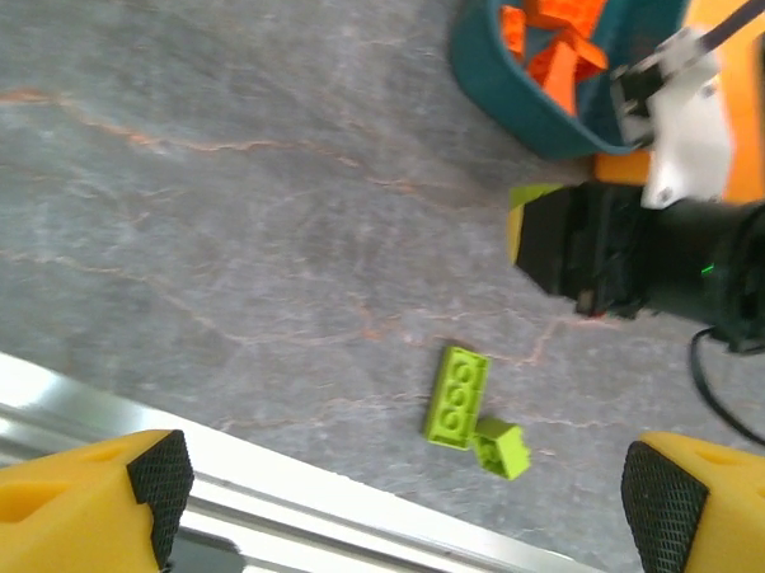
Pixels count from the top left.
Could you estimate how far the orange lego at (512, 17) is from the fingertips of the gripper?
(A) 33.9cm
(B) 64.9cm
A
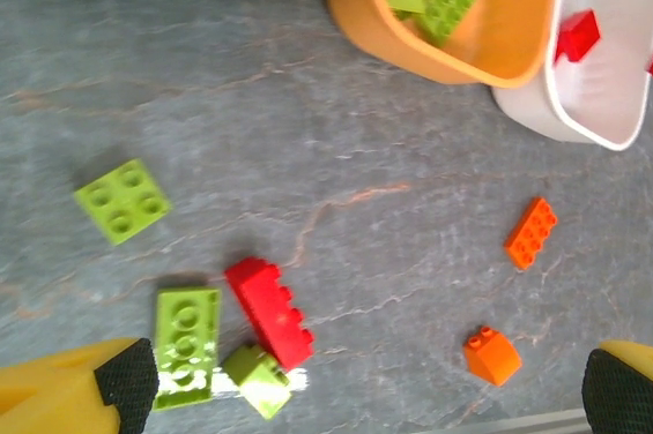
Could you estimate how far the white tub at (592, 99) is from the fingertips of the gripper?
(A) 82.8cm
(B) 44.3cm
B
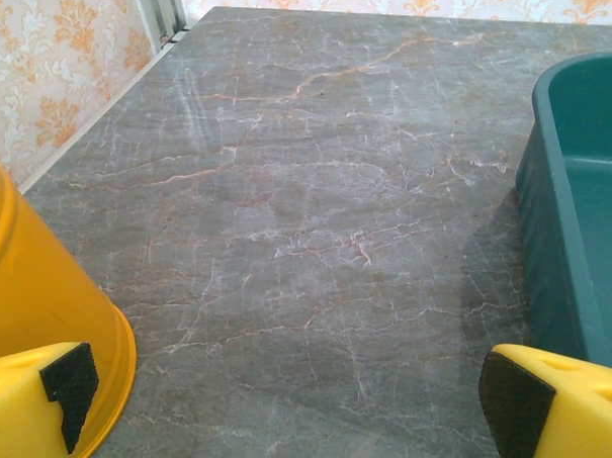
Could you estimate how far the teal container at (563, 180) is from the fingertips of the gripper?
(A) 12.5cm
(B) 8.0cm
A
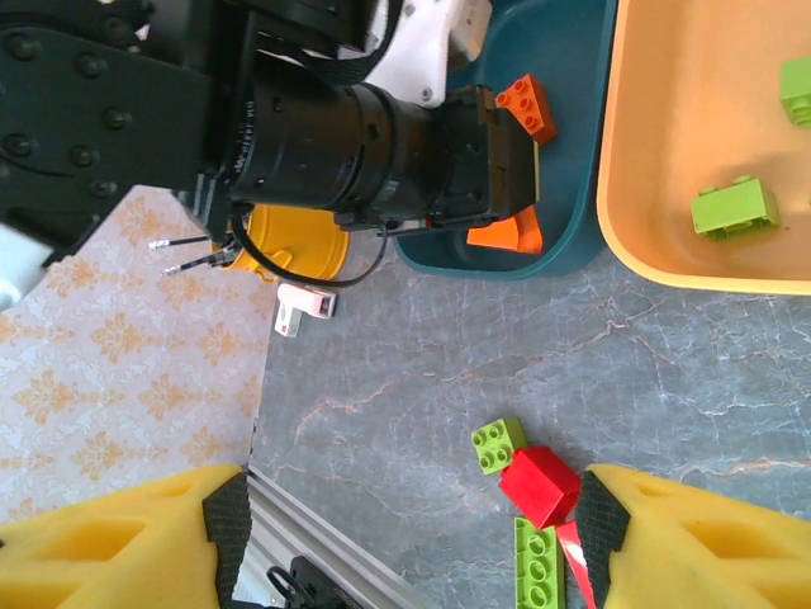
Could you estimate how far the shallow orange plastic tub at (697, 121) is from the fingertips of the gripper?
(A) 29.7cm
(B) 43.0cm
A
